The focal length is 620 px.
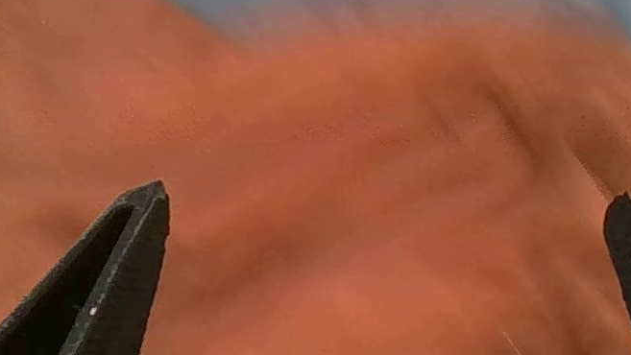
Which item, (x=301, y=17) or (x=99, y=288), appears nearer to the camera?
(x=99, y=288)

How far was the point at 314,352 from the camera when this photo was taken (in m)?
0.27

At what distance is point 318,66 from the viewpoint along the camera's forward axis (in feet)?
0.91

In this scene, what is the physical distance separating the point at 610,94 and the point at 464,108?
0.06m

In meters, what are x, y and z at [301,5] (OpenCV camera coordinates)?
(-0.006, -0.077, 0.285)

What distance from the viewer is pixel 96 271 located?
95 millimetres

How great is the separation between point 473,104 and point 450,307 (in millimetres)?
90

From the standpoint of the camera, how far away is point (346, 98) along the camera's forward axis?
276 millimetres

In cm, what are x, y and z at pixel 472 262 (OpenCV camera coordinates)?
(6.9, 3.7, 26.8)

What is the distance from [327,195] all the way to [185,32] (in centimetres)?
9.8

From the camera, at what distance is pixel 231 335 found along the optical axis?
269 mm

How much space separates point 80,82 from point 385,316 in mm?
174

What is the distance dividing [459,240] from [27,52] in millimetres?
213

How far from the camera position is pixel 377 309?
0.878ft

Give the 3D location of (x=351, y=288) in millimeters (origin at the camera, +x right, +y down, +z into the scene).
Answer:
(16, 49, 269)

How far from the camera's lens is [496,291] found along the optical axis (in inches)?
10.53

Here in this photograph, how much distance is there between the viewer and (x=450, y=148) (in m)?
0.27

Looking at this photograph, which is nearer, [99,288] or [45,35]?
[99,288]

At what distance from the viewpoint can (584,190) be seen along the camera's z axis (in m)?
0.26

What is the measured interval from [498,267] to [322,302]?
3.11 inches

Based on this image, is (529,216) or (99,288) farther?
(529,216)
